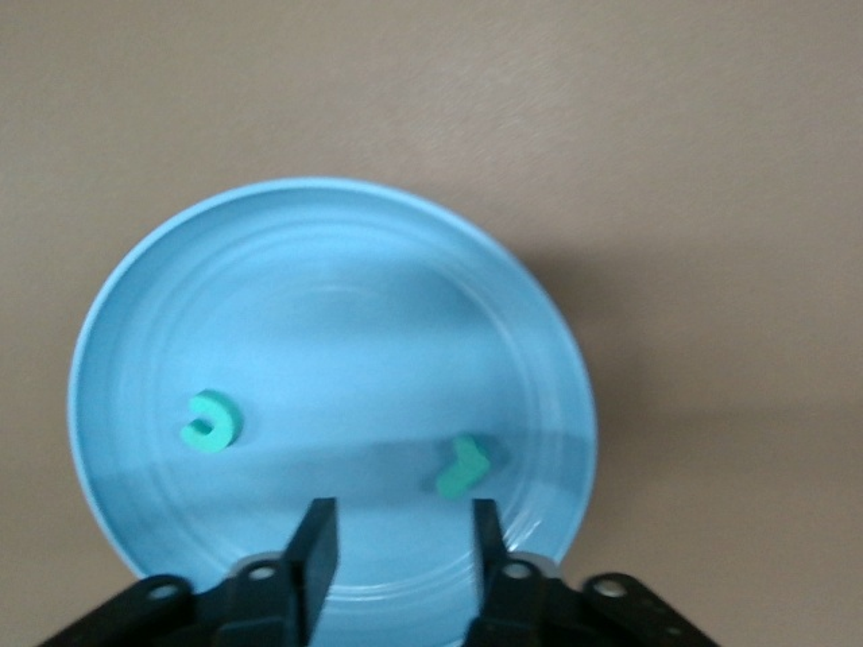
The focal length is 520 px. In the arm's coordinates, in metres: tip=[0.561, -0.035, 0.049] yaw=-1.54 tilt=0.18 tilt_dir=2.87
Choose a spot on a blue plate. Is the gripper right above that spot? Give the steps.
Blue plate: pixel (370, 330)
Spot straight below the gripper: (417, 448)
Error right in the picture ≈ -0.017 m
Error up in the picture ≈ 0.050 m
Picture right, in the arm's axes = (cos(yaw), sin(yaw)) = (cos(-1.54), sin(-1.54)) = (0.031, -1.000)
Picture up, in the arm's axes = (-sin(yaw), cos(yaw)) = (1.000, 0.031)
Move = error right × picture right + error up × picture up = -0.017 × (0.031, -1.000) + 0.050 × (1.000, 0.031) = (0.049, 0.019) m
New position = tip + move = (0.561, -0.035) + (0.049, 0.019) = (0.610, -0.016) m
Length of the move = √(0.049² + 0.019²) = 0.053 m
Lined up (within 0.02 m)? 0.053 ≥ 0.02, so no
